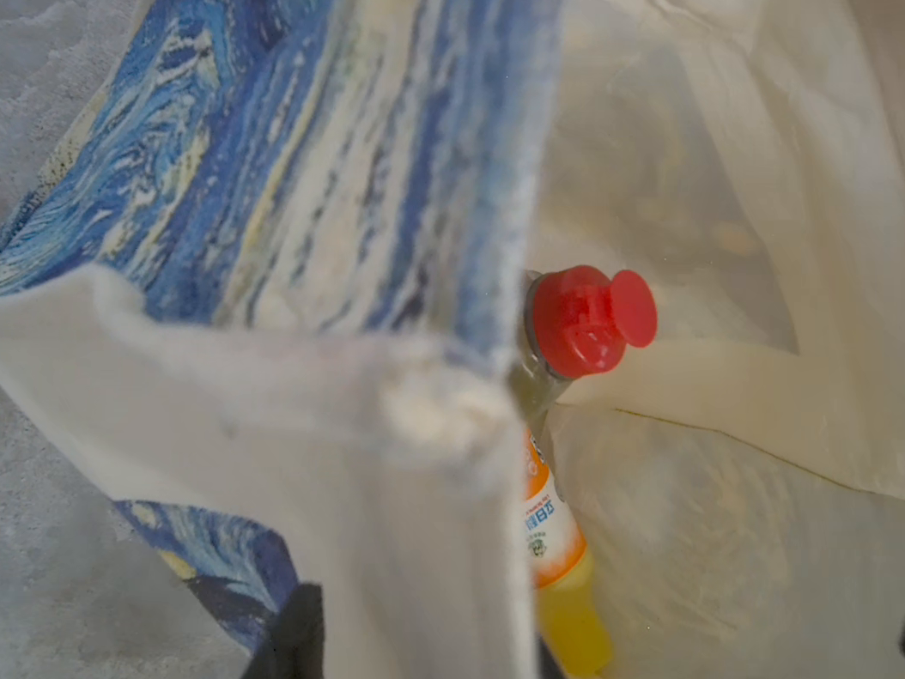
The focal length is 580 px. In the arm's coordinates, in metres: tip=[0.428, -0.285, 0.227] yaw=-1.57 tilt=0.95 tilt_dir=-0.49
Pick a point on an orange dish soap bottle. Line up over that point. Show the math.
Orange dish soap bottle: pixel (591, 316)
Going straight down, the gripper lands at: (150, 529)
Error right in the picture ≈ 0.066 m
Error up in the picture ≈ 0.057 m
Picture right, in the arm's axes = (cos(yaw), sin(yaw)) = (cos(-1.57), sin(-1.57)) = (0.001, -1.000)
Picture up, in the arm's axes = (-sin(yaw), cos(yaw)) = (1.000, 0.001)
Move = error right × picture right + error up × picture up = 0.066 × (0.001, -1.000) + 0.057 × (1.000, 0.001) = (0.057, -0.066) m
Goal = tip + move = (0.428, -0.285) + (0.057, -0.066) = (0.485, -0.351) m
Length of the move = √(0.057² + (-0.066)²) = 0.087 m
Lined up already (within 0.02 m)? 0.087 ≥ 0.02, so no
